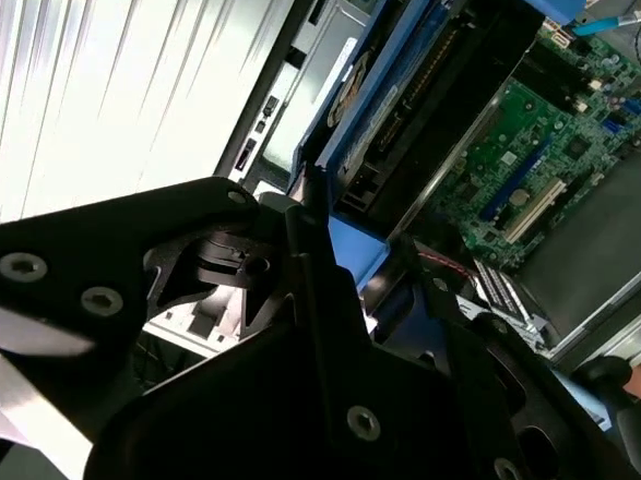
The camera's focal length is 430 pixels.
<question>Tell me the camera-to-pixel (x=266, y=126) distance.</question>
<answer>It's 301 mm away.</answer>
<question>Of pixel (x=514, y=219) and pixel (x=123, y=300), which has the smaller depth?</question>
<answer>Closer: pixel (x=123, y=300)</answer>
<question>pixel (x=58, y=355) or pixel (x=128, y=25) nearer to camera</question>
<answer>Should be pixel (x=58, y=355).</answer>
